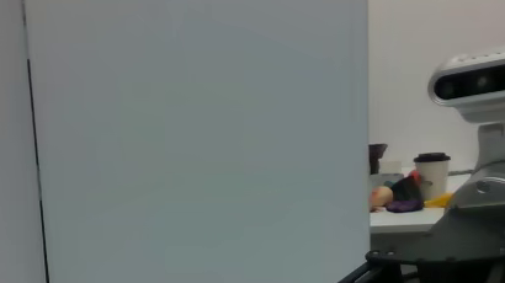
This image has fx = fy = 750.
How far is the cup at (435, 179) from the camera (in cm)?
198.8
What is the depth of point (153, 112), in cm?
87.5
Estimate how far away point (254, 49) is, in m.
0.830
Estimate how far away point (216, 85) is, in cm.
84.8
